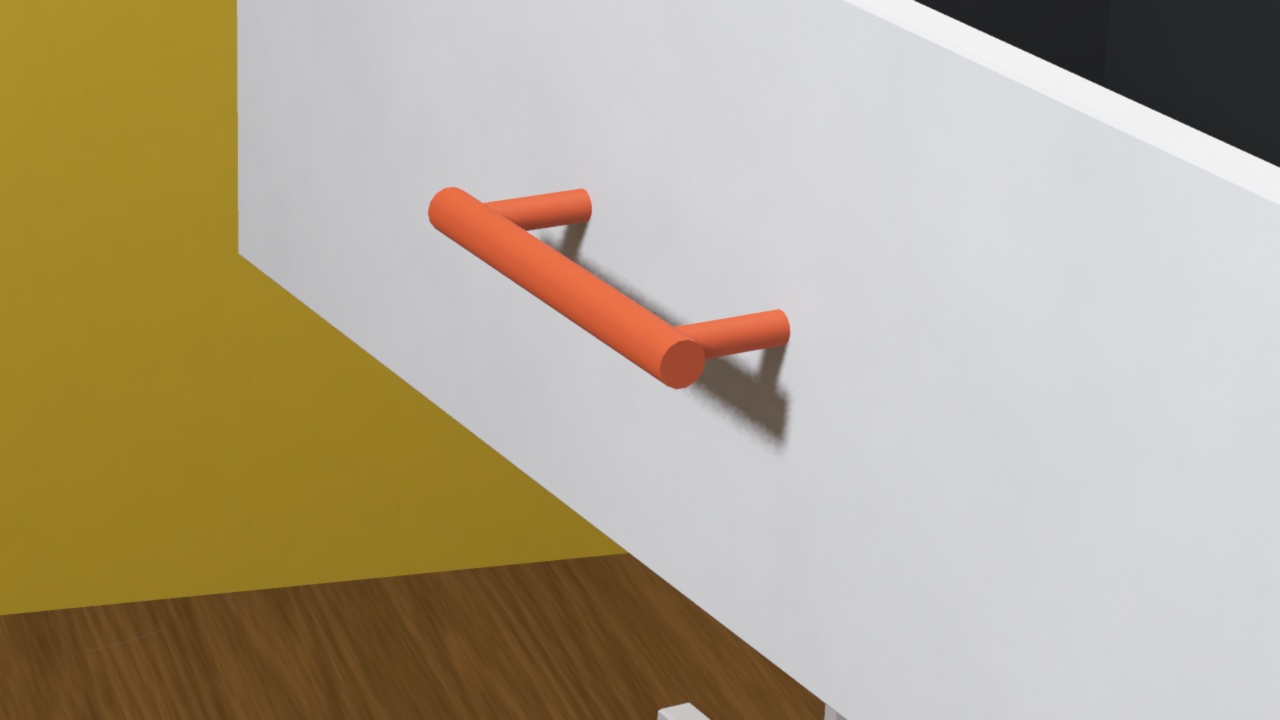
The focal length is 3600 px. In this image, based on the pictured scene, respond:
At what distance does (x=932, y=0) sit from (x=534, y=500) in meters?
0.58

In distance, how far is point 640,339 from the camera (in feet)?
2.45

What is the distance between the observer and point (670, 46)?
2.587ft

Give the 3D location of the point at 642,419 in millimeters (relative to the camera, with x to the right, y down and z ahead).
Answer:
(1, 14, 826)

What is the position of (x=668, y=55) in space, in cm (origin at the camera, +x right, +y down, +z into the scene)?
(0.6, -6.7, 79.0)

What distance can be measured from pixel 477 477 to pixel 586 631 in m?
0.09

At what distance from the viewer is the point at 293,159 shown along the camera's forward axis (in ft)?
3.21

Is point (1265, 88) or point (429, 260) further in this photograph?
point (1265, 88)

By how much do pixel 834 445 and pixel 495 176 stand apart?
0.508 feet

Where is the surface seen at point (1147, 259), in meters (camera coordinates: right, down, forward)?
(0.092, -0.018, 0.648)

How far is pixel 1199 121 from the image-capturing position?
110.8 centimetres

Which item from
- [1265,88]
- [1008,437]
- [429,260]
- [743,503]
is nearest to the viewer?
[1008,437]

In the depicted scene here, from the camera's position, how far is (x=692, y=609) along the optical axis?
1608 mm

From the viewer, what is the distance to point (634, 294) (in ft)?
2.69

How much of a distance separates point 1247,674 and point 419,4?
33.5 centimetres

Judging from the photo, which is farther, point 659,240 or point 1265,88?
point 1265,88

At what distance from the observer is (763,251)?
76.7cm

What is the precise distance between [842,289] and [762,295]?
33 mm

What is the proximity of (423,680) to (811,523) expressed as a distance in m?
0.78

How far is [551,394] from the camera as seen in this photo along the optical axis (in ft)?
2.84

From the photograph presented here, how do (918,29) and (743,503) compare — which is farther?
(743,503)

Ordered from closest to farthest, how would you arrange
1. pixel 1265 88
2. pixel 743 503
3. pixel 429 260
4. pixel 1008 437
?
1. pixel 1008 437
2. pixel 743 503
3. pixel 429 260
4. pixel 1265 88

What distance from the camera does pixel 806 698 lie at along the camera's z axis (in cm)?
153.0
